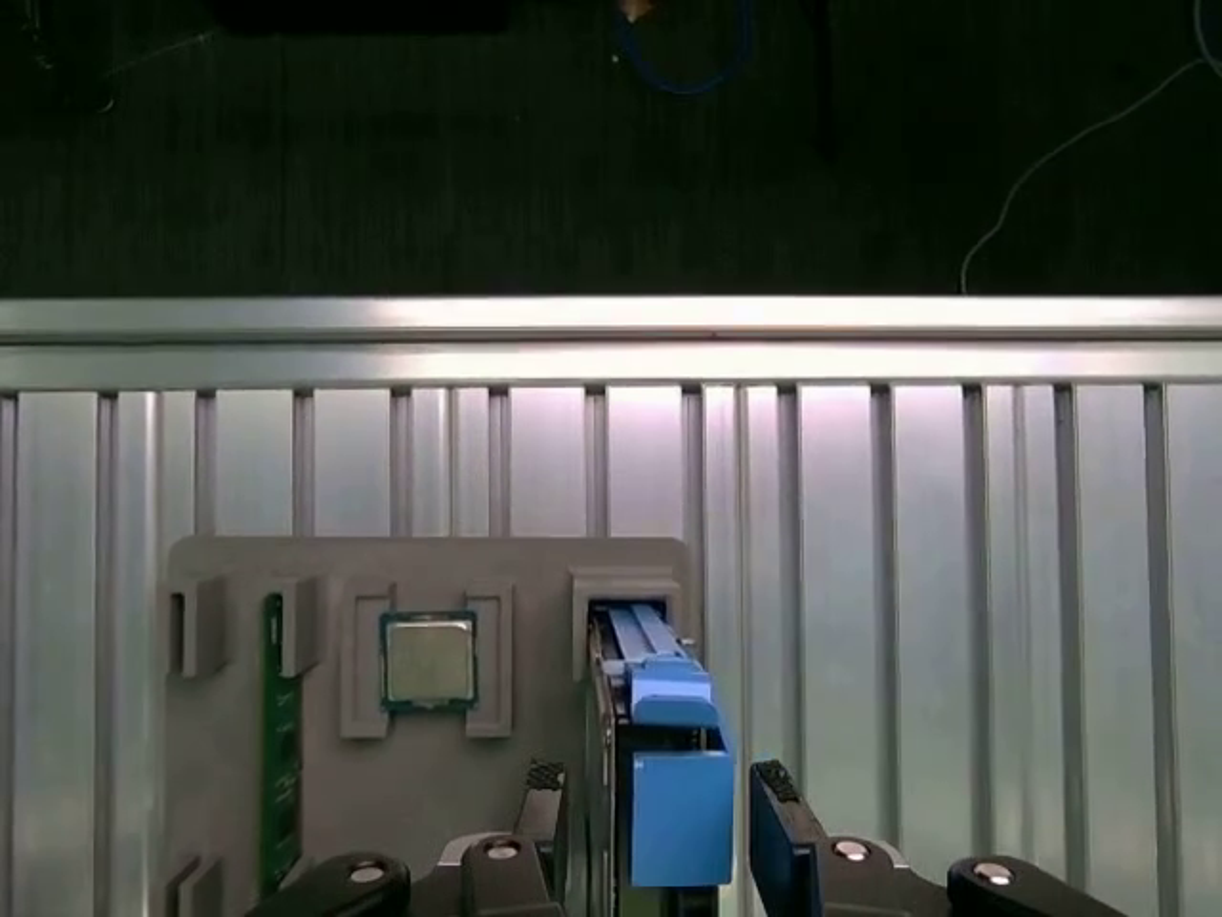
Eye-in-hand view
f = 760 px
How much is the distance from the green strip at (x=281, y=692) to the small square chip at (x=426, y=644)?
Roughly 2.2 inches.

